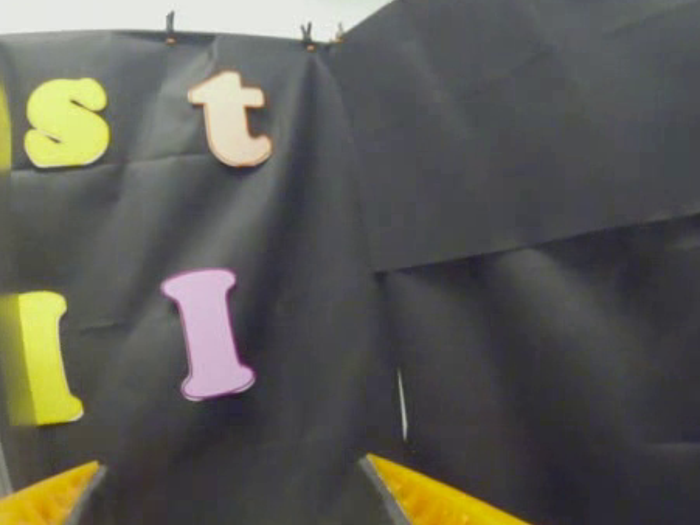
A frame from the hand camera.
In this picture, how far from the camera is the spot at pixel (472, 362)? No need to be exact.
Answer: 1.02 meters
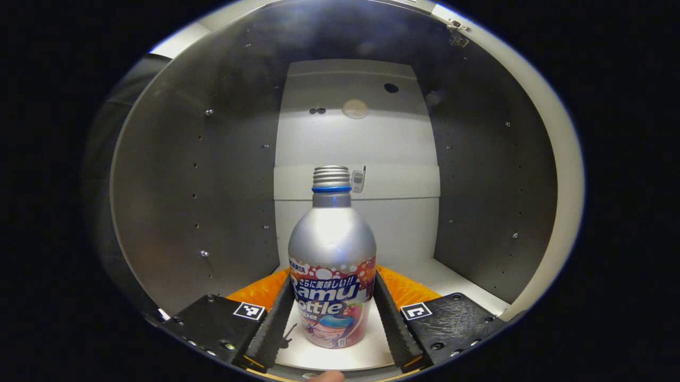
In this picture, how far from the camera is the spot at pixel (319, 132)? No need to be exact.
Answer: 0.32 meters
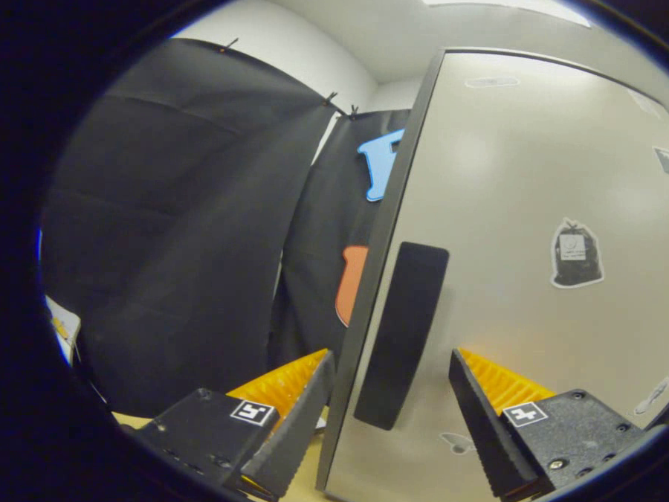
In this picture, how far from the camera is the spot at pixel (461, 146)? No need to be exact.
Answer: 0.16 meters
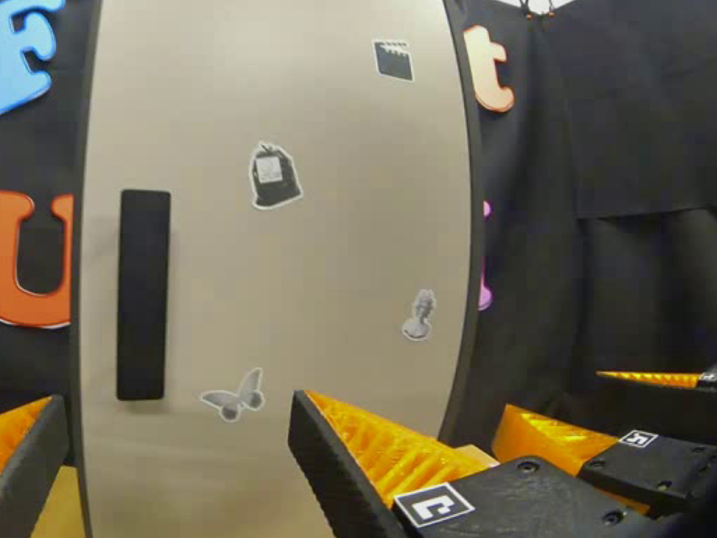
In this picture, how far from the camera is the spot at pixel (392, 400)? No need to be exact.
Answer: 0.41 meters
